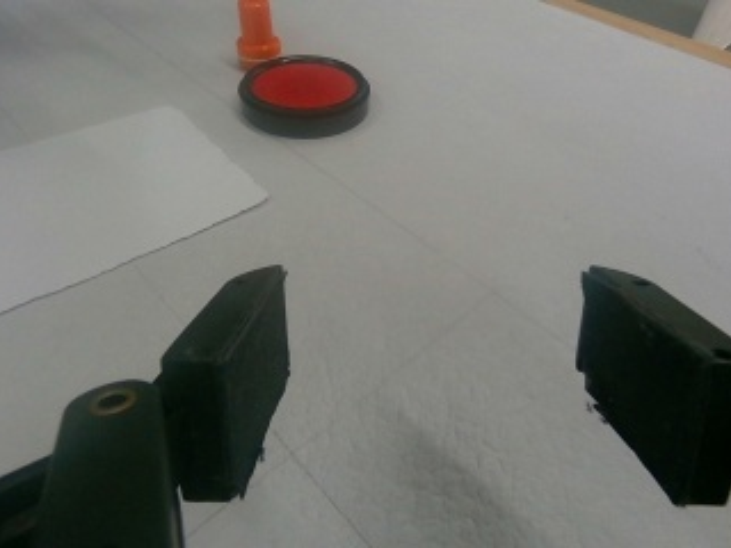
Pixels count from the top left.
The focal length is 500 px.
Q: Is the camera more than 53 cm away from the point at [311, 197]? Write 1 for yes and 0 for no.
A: 0
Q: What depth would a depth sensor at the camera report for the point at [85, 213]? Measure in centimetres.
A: 20.6 cm.
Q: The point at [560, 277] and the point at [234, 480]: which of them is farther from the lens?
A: The point at [560, 277].
